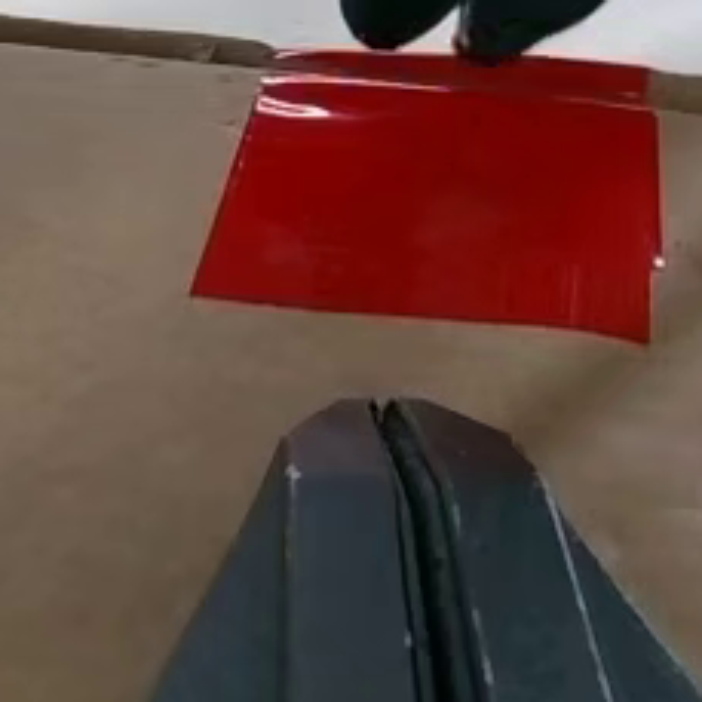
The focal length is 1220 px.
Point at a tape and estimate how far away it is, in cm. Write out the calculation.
Pixel: (433, 200)
Edges: (230, 165), (661, 206)
Size in the image = √((661 − 230)² + (206 − 165)²) = 433 px
True size ≈ 4.5 cm
Distance = focal length × true size ÷ size in the image = 1220 × 4.5 ÷ 433 = 12.7 cm
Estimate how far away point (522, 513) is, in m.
0.074
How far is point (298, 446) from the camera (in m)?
0.085
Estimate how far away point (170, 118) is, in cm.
13.7
